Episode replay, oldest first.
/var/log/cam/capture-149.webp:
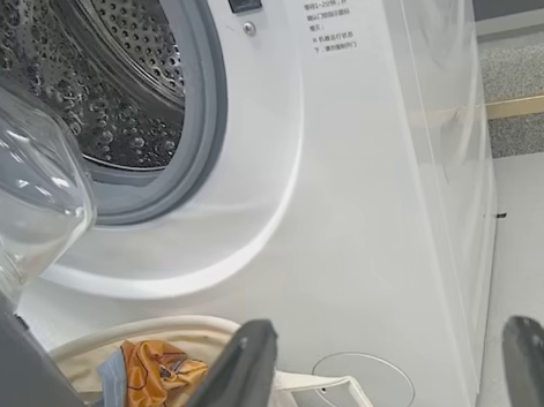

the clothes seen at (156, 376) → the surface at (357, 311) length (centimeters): 18.7
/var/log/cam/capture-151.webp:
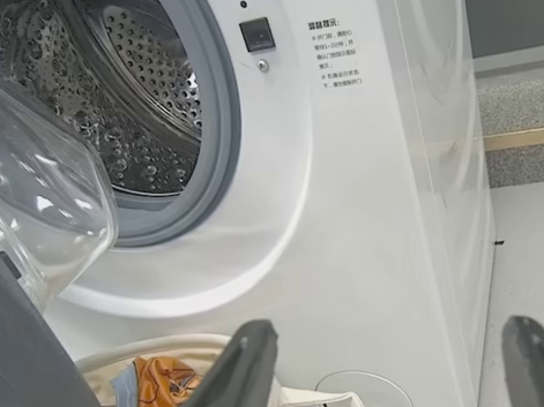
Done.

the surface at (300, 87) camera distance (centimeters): 45.8
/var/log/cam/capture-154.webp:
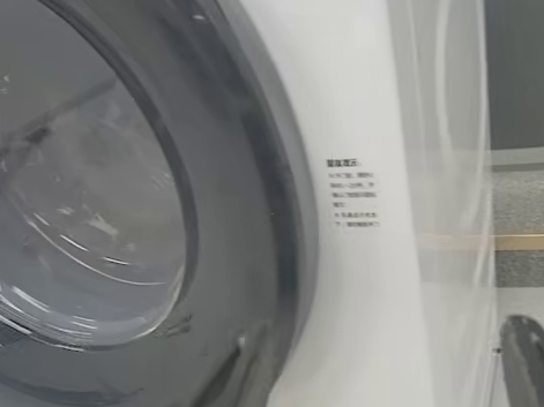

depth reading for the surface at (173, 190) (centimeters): 44.2
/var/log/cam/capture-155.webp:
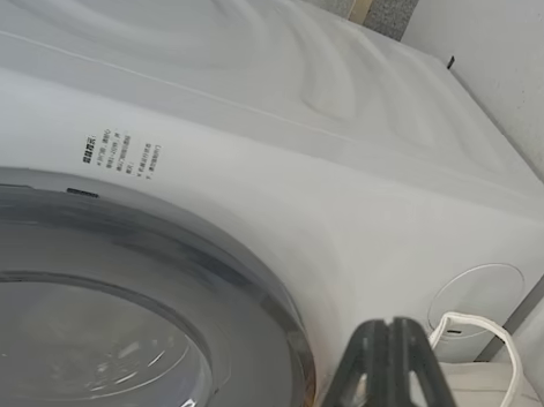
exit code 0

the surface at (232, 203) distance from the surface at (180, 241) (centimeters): 5.2
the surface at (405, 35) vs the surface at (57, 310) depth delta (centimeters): 56.4
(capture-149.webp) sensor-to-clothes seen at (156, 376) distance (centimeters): 52.8
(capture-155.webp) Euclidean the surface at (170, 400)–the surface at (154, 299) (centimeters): 20.4
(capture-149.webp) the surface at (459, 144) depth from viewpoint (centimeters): 57.7
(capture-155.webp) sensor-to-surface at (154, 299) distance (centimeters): 48.9
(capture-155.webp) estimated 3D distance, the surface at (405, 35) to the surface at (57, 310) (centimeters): 82.9
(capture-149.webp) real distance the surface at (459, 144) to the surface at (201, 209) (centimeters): 26.5
